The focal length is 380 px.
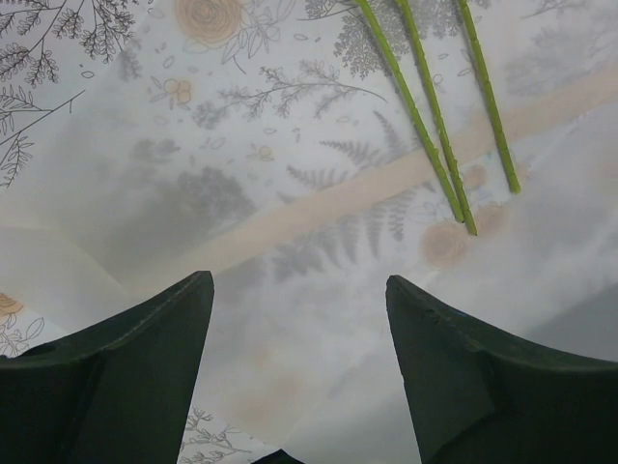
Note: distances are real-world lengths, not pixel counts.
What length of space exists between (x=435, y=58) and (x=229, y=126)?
0.15 m

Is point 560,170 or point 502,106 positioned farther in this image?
point 560,170

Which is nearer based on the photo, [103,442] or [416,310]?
[103,442]

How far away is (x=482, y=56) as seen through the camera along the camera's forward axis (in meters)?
0.26

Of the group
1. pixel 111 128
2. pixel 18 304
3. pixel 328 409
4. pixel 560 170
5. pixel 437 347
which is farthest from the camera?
pixel 328 409

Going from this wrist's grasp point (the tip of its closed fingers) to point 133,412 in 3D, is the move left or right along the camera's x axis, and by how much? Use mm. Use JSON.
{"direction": "left", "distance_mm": 35}

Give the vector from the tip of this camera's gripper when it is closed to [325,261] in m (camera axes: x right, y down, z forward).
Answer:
(0.020, 0.002, 0.142)

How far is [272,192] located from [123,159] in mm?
102

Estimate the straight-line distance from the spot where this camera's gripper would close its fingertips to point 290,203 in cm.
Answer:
13.2

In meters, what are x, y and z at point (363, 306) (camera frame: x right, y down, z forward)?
(0.050, 0.058, 0.308)

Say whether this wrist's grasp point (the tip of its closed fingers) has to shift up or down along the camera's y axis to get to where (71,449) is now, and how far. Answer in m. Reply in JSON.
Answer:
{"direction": "down", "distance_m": 0.019}

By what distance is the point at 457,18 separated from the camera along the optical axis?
9.98 inches

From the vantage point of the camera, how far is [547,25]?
0.26m

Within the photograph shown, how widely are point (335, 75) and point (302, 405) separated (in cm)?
26.7

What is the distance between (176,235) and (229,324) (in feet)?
0.27

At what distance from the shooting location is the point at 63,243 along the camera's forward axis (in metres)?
0.26

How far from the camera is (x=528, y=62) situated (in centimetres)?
26.9

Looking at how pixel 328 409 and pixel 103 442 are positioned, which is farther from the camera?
pixel 328 409

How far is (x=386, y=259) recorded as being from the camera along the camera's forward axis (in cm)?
29.8

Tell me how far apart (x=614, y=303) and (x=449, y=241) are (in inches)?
7.34

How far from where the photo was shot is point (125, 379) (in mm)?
78

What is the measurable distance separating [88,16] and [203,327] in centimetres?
20.5

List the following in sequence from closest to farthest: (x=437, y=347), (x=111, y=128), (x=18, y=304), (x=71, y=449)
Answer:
1. (x=71, y=449)
2. (x=437, y=347)
3. (x=111, y=128)
4. (x=18, y=304)

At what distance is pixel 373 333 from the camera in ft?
1.04

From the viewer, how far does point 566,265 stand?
326 millimetres

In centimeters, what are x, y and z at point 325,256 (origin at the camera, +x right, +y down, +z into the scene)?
(1.9, 1.6, 29.0)

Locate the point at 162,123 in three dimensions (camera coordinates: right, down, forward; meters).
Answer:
(-0.091, -0.073, 0.246)
